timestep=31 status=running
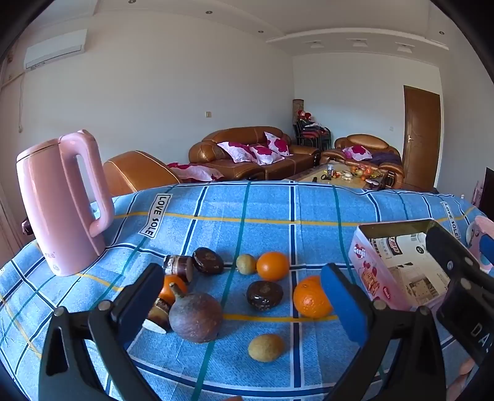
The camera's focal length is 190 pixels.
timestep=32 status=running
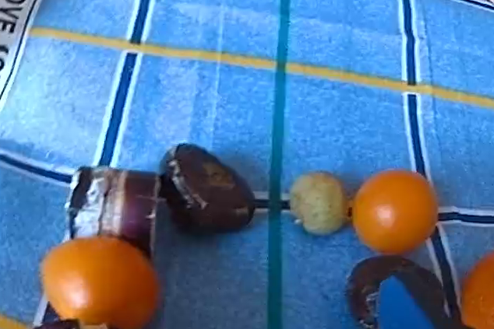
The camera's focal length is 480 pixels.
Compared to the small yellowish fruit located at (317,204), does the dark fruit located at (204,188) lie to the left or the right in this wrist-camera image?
Left
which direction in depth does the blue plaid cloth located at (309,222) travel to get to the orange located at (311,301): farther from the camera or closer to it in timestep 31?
Closer
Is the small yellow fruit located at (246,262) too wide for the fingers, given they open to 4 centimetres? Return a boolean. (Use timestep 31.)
False
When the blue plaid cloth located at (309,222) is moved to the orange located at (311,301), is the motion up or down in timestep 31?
Down
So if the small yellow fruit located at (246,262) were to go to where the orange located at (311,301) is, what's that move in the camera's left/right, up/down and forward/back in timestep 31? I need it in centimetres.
Right by 5.9 centimetres, then down by 2.3 centimetres, then back by 6.7 centimetres
